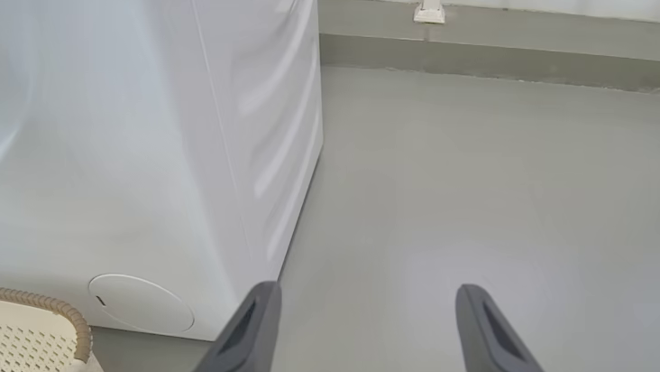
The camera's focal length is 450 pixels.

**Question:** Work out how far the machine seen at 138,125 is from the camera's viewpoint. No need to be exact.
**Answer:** Roughly 29 centimeters

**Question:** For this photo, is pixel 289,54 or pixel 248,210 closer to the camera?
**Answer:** Pixel 248,210

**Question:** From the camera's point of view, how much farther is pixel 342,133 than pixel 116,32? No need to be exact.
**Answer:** Roughly 50 centimeters

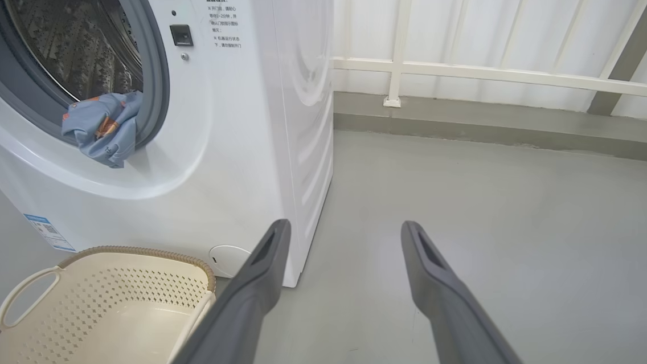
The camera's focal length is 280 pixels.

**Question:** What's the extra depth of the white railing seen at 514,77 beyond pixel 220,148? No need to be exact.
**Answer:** Roughly 56 centimeters

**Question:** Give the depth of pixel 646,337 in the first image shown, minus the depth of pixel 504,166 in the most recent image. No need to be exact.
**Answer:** -38 centimeters

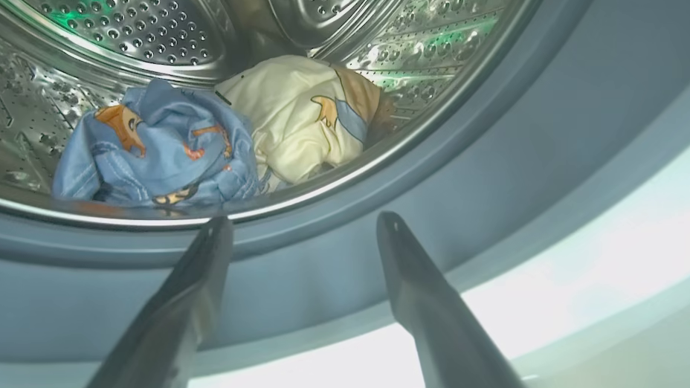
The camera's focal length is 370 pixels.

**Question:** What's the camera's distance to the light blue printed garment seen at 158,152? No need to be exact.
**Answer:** Roughly 22 centimeters

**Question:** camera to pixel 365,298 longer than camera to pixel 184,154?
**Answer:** No

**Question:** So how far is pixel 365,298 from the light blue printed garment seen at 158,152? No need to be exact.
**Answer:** Roughly 15 centimeters

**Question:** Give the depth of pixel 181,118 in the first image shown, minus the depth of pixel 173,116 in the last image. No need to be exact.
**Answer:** 5 centimeters

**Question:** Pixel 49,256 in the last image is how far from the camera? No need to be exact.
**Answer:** Roughly 16 centimeters

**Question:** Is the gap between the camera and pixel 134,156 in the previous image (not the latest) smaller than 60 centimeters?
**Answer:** Yes

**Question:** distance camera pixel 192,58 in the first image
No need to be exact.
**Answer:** Roughly 29 centimeters

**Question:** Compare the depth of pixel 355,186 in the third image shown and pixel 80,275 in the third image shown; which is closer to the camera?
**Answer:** Pixel 80,275 in the third image shown

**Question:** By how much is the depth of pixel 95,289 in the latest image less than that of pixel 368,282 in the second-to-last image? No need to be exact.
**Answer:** 37 centimeters

